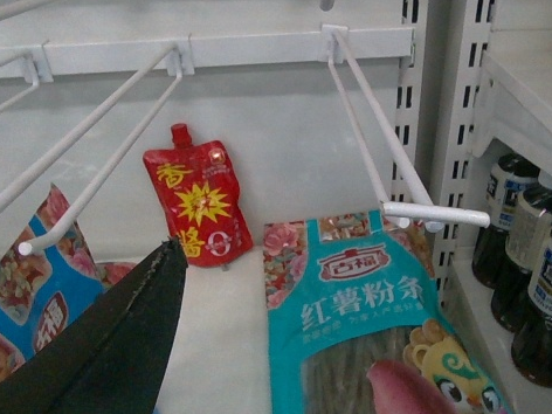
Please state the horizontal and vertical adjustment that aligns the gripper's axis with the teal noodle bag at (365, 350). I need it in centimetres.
Right by 2.0 cm, down by 28.8 cm.
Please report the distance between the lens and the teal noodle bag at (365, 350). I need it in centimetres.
Around 41.2 cm.
